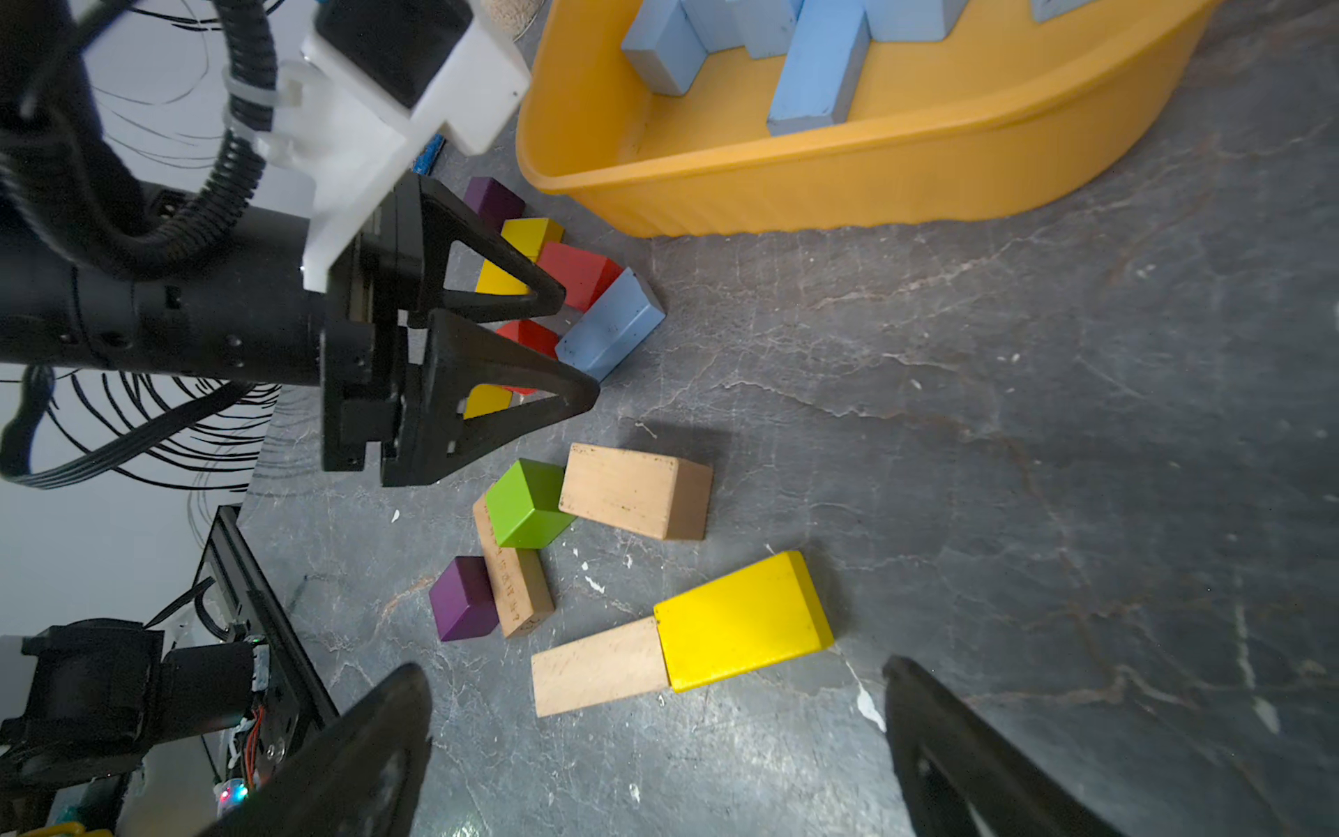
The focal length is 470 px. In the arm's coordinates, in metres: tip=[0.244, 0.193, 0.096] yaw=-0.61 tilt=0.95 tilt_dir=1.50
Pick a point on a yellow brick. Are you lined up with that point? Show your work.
Yellow brick: pixel (740, 622)
Where the gripper would land if lowered vertically: (789, 645)
Offset right in the picture ≈ -0.018 m
Offset up in the picture ≈ 0.006 m
Picture right, in the arm's axes = (cos(yaw), sin(yaw)) = (cos(-0.61), sin(-0.61)) = (0.820, -0.573)
Picture up, in the arm's axes = (-sin(yaw), cos(yaw)) = (0.573, 0.820)
Move = offset right × picture right + offset up × picture up = -0.018 × (0.820, -0.573) + 0.006 × (0.573, 0.820) = (-0.011, 0.015) m
Target = tip + move = (0.244, 0.193) + (-0.011, 0.015) = (0.233, 0.208) m
Length of the move = √((-0.011)² + 0.015²) = 0.019 m
Lined up (within 0.02 m)? 0.019 < 0.02, so yes
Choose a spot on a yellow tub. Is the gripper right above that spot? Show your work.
Yellow tub: pixel (834, 195)
Where the gripper would land if lowered vertically: (789, 645)
Offset right in the picture ≈ 0.035 m
Offset up in the picture ≈ 0.132 m
Picture right, in the arm's axes = (cos(yaw), sin(yaw)) = (cos(-0.61), sin(-0.61)) = (0.820, -0.573)
Picture up, in the arm's axes = (-sin(yaw), cos(yaw)) = (0.573, 0.820)
Move = offset right × picture right + offset up × picture up = 0.035 × (0.820, -0.573) + 0.132 × (0.573, 0.820) = (0.104, 0.088) m
Target = tip + move = (0.244, 0.193) + (0.104, 0.088) = (0.348, 0.281) m
Length of the move = √(0.104² + 0.088²) = 0.136 m
Lined up (within 0.02 m)? 0.136 ≥ 0.02, so no
